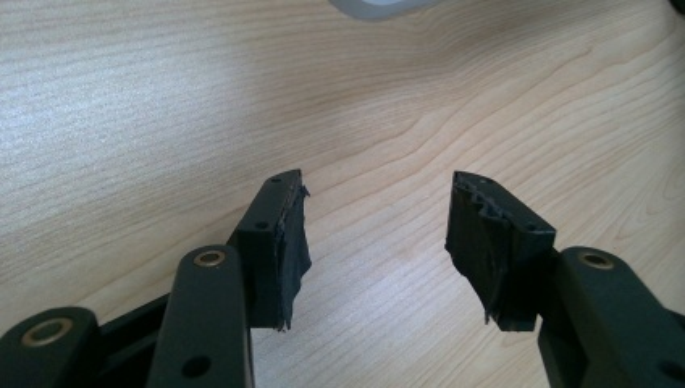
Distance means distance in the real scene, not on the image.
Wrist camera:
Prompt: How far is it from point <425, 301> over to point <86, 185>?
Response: Around 14 cm.

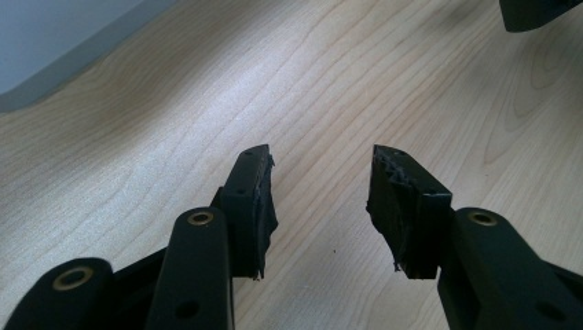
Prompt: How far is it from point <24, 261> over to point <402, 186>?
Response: Around 13 cm.

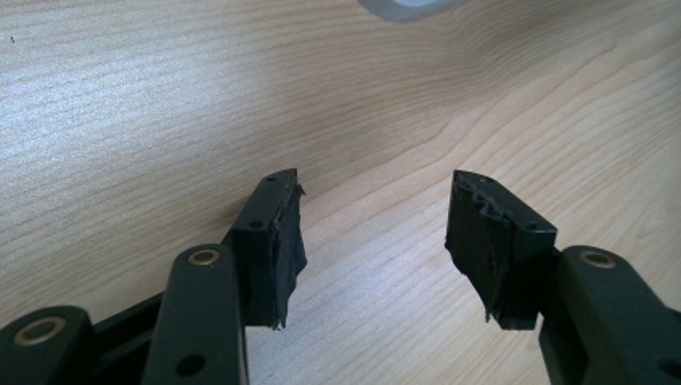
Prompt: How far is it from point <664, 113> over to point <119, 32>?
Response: Around 33 cm.

